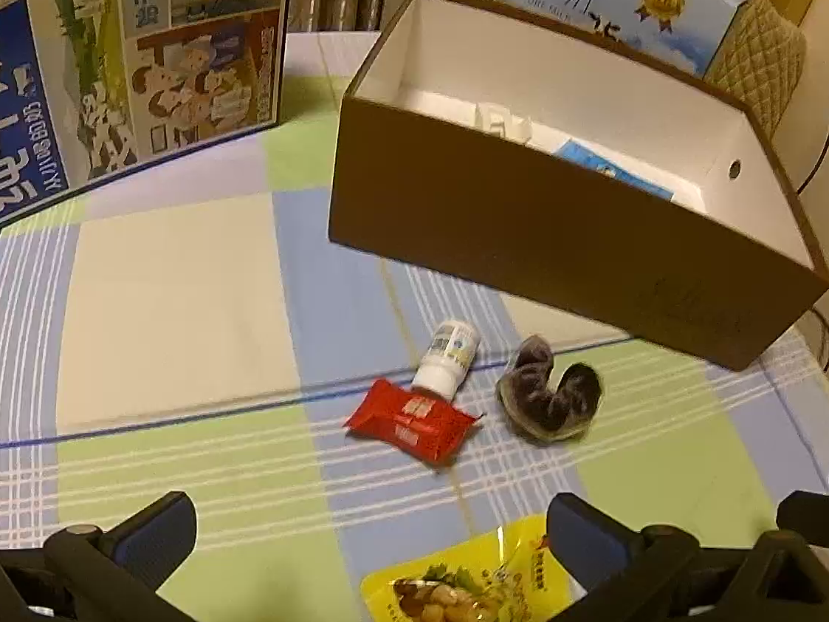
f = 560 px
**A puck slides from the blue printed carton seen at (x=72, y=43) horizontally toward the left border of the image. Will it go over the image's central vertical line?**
no

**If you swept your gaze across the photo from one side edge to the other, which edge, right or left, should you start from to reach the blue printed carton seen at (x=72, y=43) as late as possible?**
right

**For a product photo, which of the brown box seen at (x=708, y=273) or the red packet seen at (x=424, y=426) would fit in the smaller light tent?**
the red packet

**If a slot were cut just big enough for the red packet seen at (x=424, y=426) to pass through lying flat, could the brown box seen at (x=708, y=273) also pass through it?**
no

